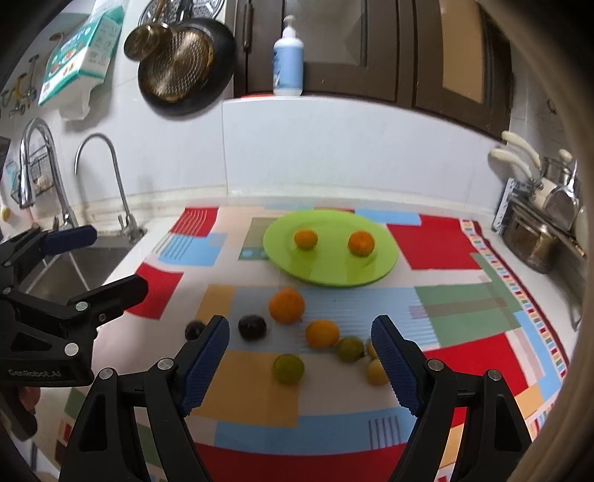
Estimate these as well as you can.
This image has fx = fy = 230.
Camera-to-surface at (233, 84) range, in cm? Roughly is fine. Write numbers in words.

Thirty-eight centimetres

what depth is the surface at (457, 170) at
Report lengths in cm. Roughly is fine. Write numbers in words.

Forty-two centimetres

What's the depth of the surface at (373, 178) in this frame, in cm? Roughly is fine. Write numbers in words.

Forty-five centimetres

How far away does the surface at (395, 425) sit from the point where this was shot, in cm? Roughly is fine. Write numbers in words.

Fifteen centimetres

depth from camera for the surface at (187, 189)
Report lengths in cm. Roughly is fine. Write numbers in words.

Forty-six centimetres

Estimate how far from the lens the surface at (166, 225) is. Report lengths in cm. Roughly is fine. Write numbers in words.

Forty-four centimetres

